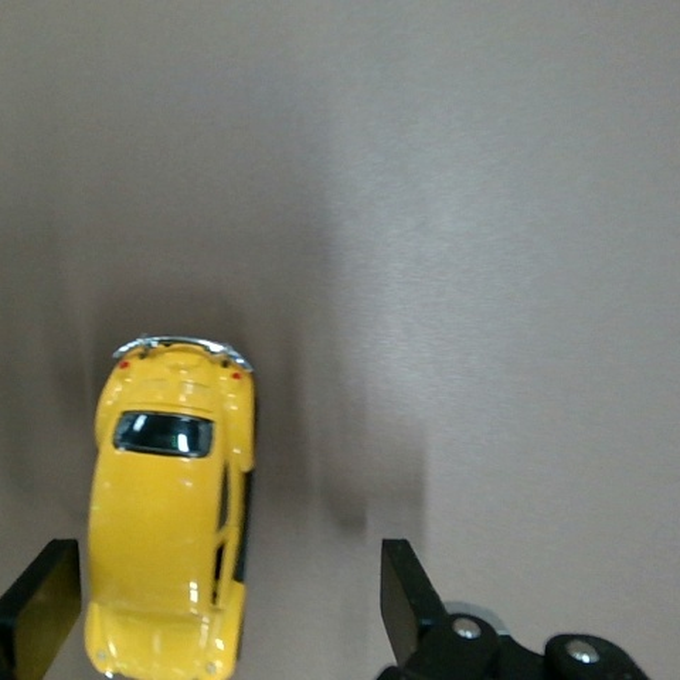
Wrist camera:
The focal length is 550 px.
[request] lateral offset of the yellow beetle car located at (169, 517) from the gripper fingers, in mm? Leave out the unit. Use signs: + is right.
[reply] -13
